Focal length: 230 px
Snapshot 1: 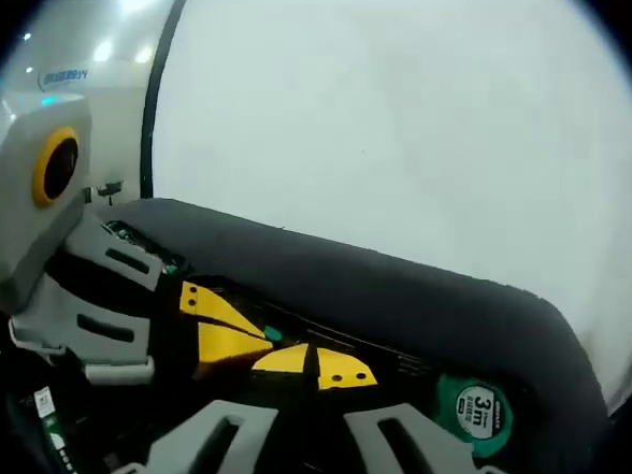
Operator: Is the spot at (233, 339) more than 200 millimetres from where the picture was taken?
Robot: No
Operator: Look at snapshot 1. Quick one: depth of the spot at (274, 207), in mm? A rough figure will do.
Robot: 482 millimetres
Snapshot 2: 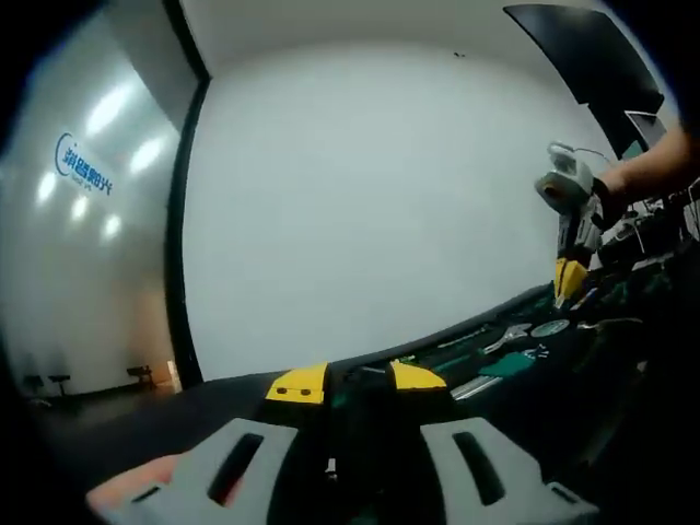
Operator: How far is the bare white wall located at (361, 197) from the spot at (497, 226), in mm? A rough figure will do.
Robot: 506 millimetres
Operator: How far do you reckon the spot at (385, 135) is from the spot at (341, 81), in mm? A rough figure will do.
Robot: 421 millimetres
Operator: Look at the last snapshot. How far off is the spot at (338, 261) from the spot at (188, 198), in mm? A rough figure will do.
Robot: 628 millimetres
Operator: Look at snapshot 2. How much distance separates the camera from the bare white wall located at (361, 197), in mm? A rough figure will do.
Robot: 712 millimetres
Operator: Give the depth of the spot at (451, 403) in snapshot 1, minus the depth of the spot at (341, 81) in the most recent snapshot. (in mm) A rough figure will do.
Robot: -767 millimetres
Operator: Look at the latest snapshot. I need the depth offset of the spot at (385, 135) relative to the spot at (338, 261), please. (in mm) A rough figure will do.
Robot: 105 millimetres
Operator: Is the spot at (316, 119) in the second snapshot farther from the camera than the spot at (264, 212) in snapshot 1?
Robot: Yes
